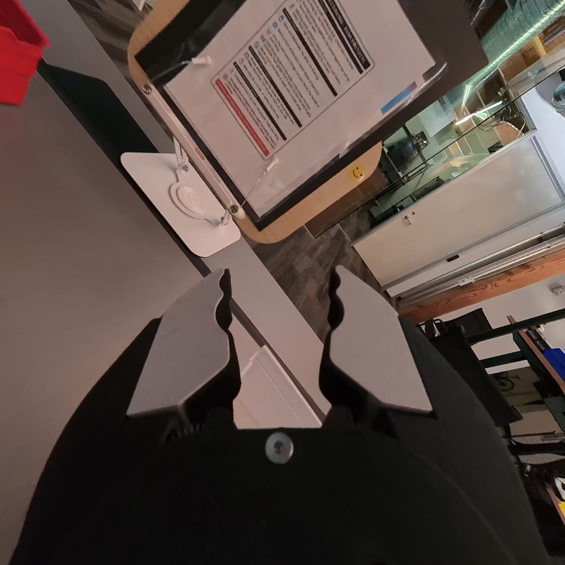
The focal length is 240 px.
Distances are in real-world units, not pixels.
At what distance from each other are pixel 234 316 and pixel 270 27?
1.376 feet

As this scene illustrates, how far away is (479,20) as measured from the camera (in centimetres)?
337.2

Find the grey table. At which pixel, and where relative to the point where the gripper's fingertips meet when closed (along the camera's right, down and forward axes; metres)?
[76,229], offset (-0.267, -0.062, 0.164)

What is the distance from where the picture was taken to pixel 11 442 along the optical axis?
0.199 m

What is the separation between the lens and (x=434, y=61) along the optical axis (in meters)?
0.287

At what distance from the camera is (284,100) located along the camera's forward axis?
321 millimetres

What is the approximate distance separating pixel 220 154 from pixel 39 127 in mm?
253

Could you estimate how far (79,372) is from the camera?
25.0 cm

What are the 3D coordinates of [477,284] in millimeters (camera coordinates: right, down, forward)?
(1969, 22, 2394)

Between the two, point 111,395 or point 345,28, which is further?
point 345,28

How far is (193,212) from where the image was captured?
471 mm

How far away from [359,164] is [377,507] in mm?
370

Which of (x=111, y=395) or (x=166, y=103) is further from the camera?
(x=166, y=103)

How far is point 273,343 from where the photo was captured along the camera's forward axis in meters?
0.488

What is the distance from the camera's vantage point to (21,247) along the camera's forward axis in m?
0.260

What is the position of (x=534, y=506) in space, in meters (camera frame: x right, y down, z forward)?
(2.840, 2.526, 2.668)

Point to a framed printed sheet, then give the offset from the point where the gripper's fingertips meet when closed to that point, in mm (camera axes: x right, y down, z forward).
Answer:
(293, 79), offset (16, -262, 168)

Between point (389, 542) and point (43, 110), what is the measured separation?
562 millimetres

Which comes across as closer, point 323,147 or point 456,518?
point 456,518
